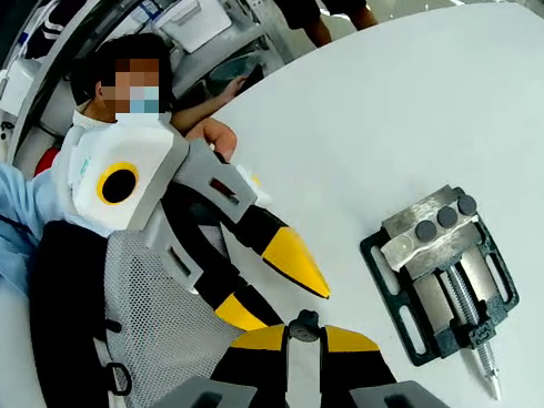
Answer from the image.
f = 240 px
The real-world distance between point [398, 78] and point [486, 318] is approximately 35.1 cm.
The range from the camera to point [486, 318] is 11.7 cm.
In this photo, of point [489, 325] and point [398, 78], the one closer to the camera is point [489, 325].
Of point [308, 337] and point [496, 241], the one nearer the lens is point [308, 337].
As the crow flies, point [308, 337] to point [489, 325] is 16.1 cm.
A straight line from point [318, 371] to point [496, 241] would be 24.6 cm long.
The camera depth at point [461, 365] is 13.5 cm.
From the viewpoint of this photo, point [318, 371] is 20.5 cm away.
